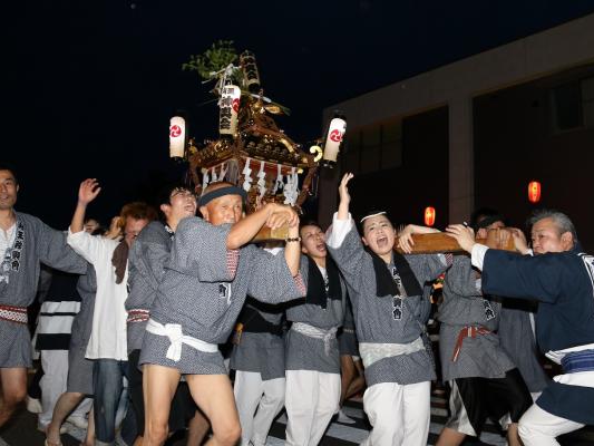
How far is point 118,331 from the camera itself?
4.79 metres

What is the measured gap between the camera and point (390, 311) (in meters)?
4.14

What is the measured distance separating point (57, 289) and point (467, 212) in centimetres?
1525

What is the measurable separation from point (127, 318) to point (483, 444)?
11.9ft

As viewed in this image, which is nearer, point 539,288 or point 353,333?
point 539,288

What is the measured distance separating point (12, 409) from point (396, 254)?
325 centimetres

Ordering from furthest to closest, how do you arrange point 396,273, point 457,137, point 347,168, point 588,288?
point 347,168 > point 457,137 > point 396,273 > point 588,288

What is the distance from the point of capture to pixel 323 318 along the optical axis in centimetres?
506

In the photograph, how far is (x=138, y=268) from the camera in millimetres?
4325

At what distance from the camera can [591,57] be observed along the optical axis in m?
16.4

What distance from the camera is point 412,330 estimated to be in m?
4.19

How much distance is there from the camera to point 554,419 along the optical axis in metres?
3.35

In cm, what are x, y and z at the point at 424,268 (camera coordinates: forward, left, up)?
(455, -100, -36)

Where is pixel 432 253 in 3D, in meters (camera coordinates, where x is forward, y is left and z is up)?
(4.44, -1.05, -0.24)

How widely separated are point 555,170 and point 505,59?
394cm

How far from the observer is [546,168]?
700 inches

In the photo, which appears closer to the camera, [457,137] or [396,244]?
[396,244]

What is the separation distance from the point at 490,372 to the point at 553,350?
3.64ft

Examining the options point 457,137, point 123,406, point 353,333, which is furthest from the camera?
point 457,137

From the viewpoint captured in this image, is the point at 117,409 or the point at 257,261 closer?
the point at 257,261

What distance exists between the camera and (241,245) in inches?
128

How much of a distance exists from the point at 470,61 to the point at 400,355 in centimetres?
1739

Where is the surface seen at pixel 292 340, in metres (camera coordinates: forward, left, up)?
(5.04, 0.04, -1.03)
